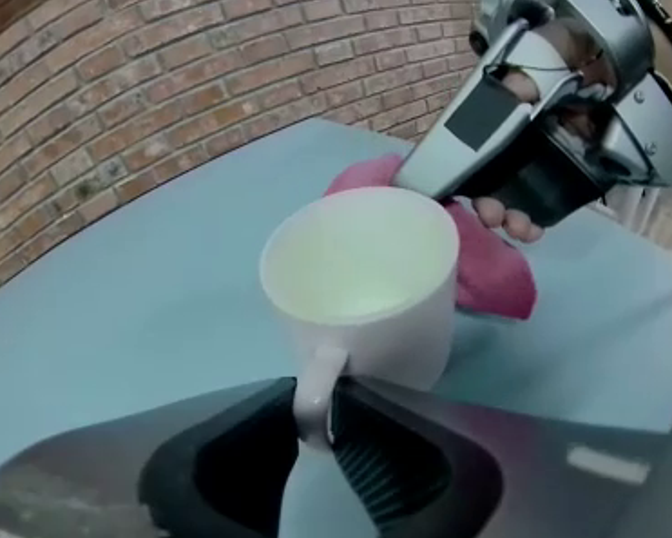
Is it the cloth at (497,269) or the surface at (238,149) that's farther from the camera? The surface at (238,149).
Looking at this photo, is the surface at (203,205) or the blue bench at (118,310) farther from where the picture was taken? The surface at (203,205).
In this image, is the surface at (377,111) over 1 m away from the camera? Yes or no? No.
